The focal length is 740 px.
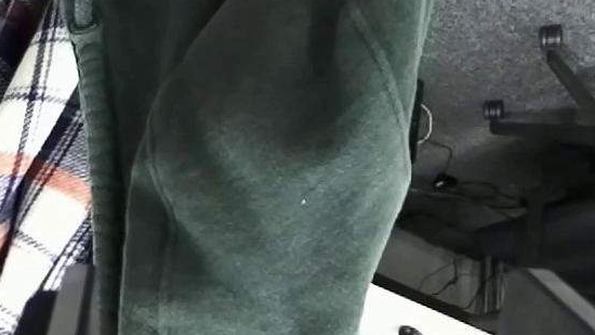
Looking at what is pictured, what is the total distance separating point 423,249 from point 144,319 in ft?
10.549

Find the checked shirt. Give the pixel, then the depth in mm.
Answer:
(0, 170), 336 mm

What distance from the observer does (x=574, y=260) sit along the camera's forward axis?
2.135 metres

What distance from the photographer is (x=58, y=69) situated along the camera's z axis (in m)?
0.360

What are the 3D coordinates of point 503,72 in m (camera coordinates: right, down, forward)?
(0.588, -0.277, 2.363)

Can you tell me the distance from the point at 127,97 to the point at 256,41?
0.313 ft

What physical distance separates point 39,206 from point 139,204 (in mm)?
96

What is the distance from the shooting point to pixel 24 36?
15.13 inches

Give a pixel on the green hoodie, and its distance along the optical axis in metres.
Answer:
(265,159), 0.259 metres

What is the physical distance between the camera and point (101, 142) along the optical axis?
341mm

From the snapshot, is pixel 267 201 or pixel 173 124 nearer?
pixel 267 201

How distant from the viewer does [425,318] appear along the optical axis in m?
2.275

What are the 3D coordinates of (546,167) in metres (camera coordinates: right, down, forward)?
(0.842, 0.005, 2.801)

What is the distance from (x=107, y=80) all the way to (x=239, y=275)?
0.147 meters

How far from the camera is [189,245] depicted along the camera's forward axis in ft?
0.861

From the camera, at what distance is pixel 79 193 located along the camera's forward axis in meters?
0.361

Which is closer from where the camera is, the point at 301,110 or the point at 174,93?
the point at 301,110

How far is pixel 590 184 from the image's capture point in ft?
6.870

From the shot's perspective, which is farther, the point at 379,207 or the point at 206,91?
the point at 206,91
